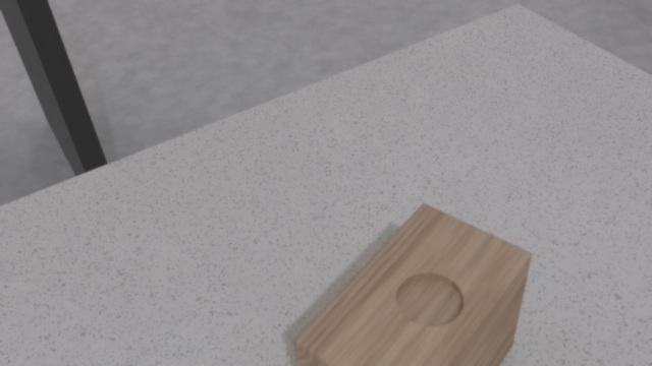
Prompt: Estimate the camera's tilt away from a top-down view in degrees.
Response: 48 deg

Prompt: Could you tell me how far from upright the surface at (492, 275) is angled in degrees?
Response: 90 deg

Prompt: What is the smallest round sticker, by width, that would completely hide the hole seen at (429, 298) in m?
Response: 0.02m

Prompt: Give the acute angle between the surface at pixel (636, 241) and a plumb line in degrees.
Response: 90 deg

